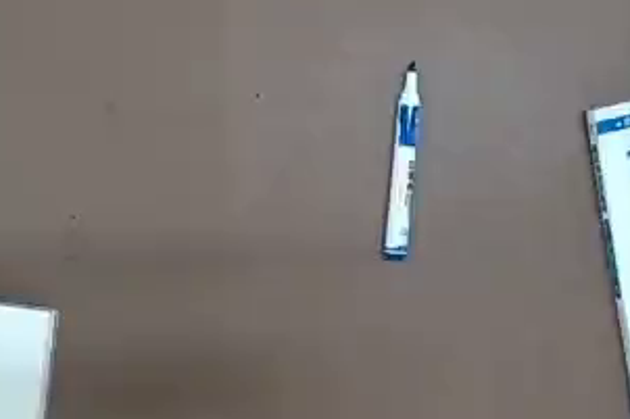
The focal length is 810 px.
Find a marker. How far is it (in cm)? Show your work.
Position in the image: (409, 103)
Edge pixels: (394, 260), (412, 62)
Size in pixels = sqrt((412 - 394)**2 + (260 - 62)**2) = 199 px
True size ~ 13.7 cm
Distance from the camera = focal length * true size / size in pixels = 810 * 13.7 / 199 = 55.8 cm
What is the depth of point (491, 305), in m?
0.585
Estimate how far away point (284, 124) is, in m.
0.565
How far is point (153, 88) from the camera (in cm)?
55.9
